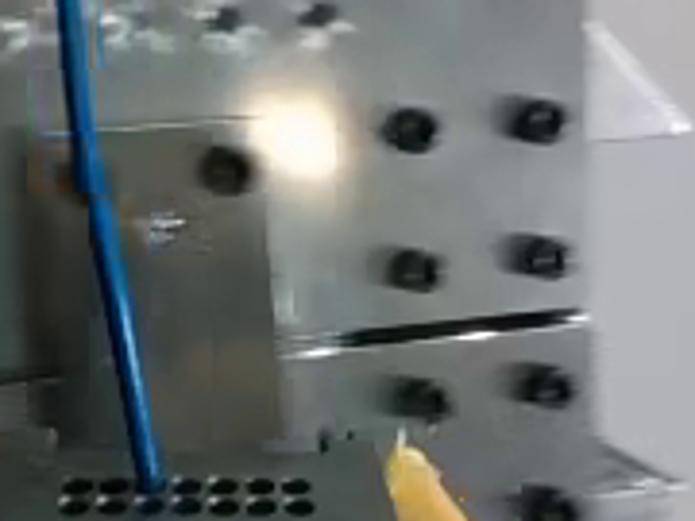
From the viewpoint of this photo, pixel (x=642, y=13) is 12.0 inches away.
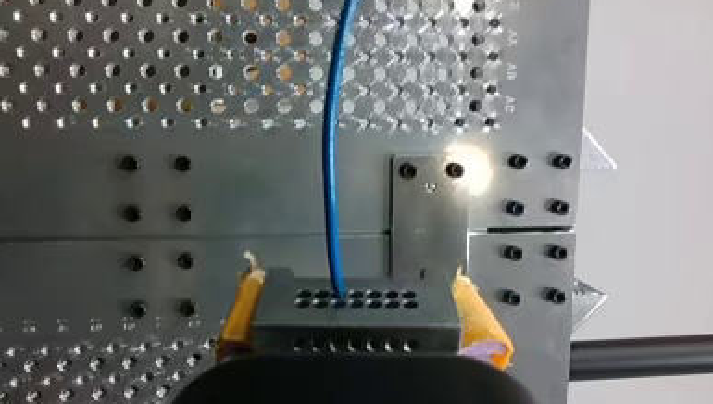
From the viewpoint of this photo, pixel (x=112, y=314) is 13.6 inches away.
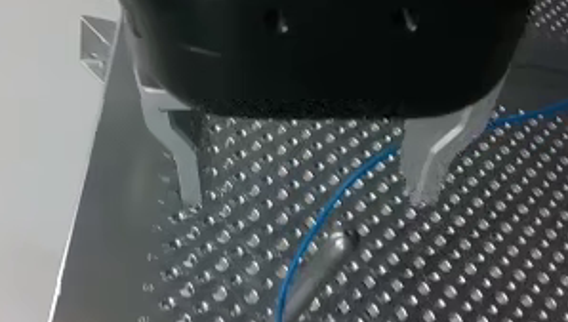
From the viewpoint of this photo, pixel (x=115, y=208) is 14.4 inches away.
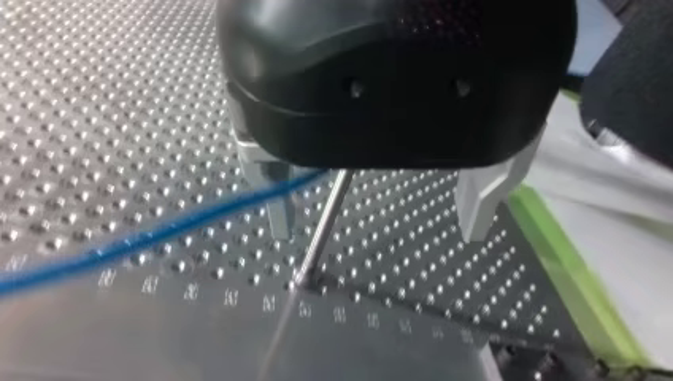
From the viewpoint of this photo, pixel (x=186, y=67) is 17.5 inches away.
